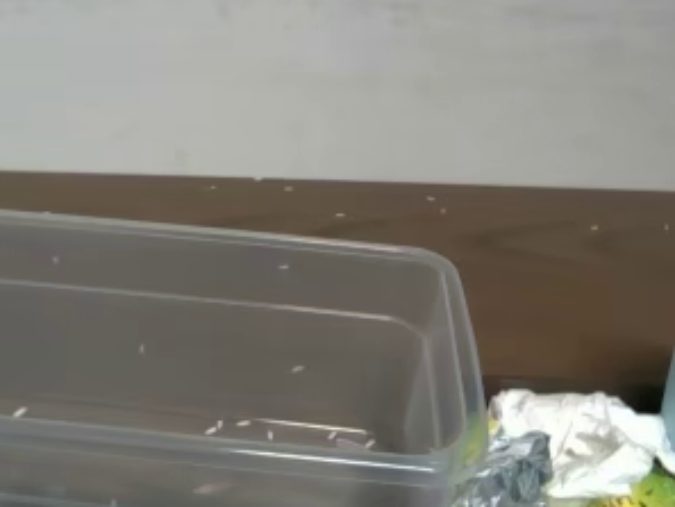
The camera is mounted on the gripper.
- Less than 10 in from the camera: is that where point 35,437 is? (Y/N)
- Y.
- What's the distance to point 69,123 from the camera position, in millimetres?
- 581 mm.
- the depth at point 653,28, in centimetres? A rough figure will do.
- 59 cm.
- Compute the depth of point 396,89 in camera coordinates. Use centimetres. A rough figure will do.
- 59 cm.
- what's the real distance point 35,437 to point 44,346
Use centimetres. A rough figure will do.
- 14 cm.
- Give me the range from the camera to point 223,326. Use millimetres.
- 329 mm.
